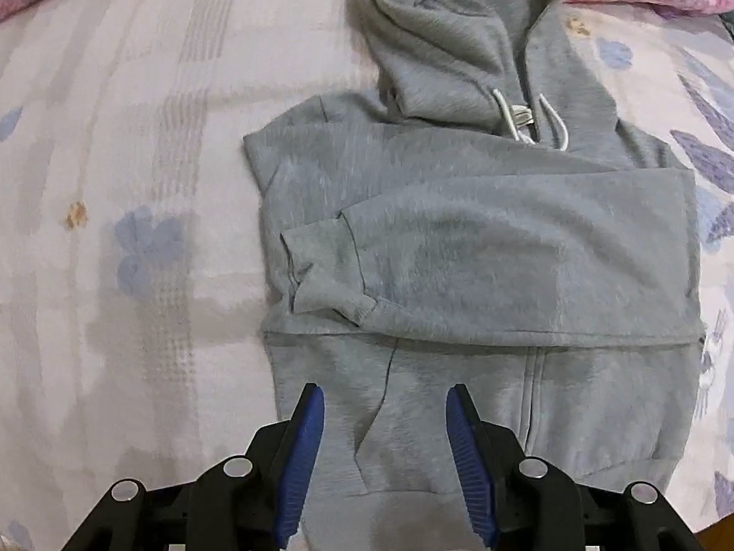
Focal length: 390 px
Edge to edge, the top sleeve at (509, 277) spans 145 millimeters.
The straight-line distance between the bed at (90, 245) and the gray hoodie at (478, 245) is 374 millimeters.
